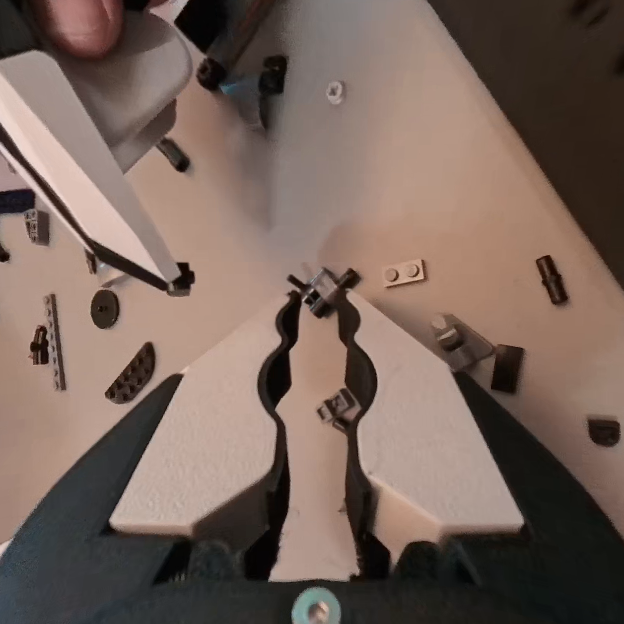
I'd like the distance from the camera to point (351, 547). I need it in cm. Somewhere near 16 centimeters.
